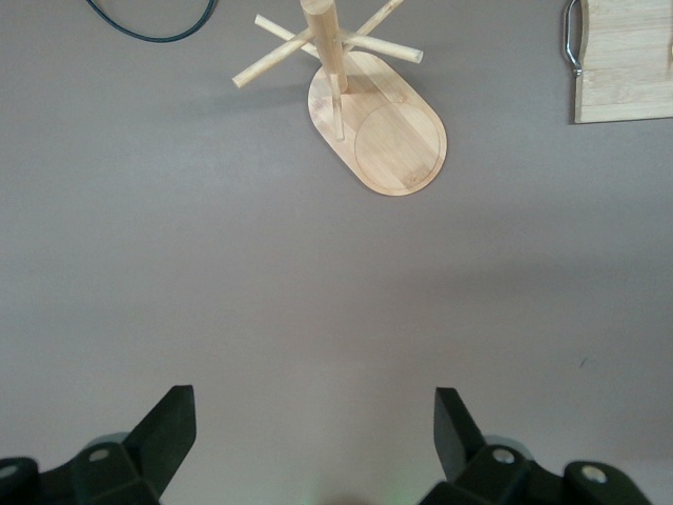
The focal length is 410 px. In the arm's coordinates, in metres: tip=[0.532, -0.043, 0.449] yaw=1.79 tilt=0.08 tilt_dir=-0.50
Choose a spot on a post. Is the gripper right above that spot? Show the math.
Post: pixel (321, 25)
Where the gripper would land: (348, 254)
Gap right in the picture ≈ -0.009 m
Gap up in the picture ≈ 0.215 m
Picture right, in the arm's axes = (cos(yaw), sin(yaw)) = (cos(1.79), sin(1.79)) = (-0.217, 0.976)
Picture up, in the arm's axes = (-sin(yaw), cos(yaw)) = (-0.976, -0.217)
Move = gap right · picture right + gap up · picture up = -0.009 · (-0.217, 0.976) + 0.215 · (-0.976, -0.217) = (-0.208, -0.055) m
Target = tip + move = (0.532, -0.043) + (-0.208, -0.055) = (0.324, -0.098) m
Length of the move = √((-0.208)² + (-0.055)²) = 0.215 m
Lined up (within 0.02 m)? 0.215 ≥ 0.02, so no
